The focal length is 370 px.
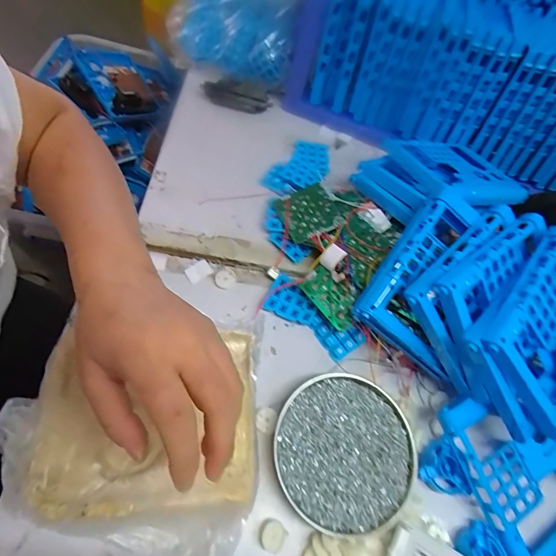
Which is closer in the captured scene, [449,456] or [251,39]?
[449,456]

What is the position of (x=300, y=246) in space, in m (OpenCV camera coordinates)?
(0.027, -0.038, 0.445)

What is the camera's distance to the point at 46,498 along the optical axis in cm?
28.0

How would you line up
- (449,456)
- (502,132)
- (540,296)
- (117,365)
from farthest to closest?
(502,132) → (449,456) → (540,296) → (117,365)

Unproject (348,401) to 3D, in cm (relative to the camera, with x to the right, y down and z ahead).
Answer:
(7.2, 12.8, 37.9)

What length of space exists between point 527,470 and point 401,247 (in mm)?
251

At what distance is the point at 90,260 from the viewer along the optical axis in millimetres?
253

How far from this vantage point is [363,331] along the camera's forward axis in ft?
1.32

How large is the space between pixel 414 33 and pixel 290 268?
13.14 inches

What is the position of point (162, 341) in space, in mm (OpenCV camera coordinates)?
(-67, 36, 212)

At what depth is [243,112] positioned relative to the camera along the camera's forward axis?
0.56 m

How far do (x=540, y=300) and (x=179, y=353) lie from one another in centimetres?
32.5

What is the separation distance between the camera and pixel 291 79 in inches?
21.87

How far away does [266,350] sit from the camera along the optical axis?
1.309 ft

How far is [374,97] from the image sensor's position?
53.4 centimetres

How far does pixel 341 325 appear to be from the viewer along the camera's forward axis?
39.6 centimetres

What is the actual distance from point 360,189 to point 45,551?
47.5cm

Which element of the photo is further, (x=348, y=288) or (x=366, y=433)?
(x=348, y=288)

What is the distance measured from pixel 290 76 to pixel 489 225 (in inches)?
14.34

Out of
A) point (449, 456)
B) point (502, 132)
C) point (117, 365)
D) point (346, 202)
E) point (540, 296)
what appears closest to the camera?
point (117, 365)

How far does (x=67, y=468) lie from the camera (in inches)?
11.45

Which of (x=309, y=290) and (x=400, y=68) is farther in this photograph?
(x=400, y=68)

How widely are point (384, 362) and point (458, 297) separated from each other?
128 millimetres
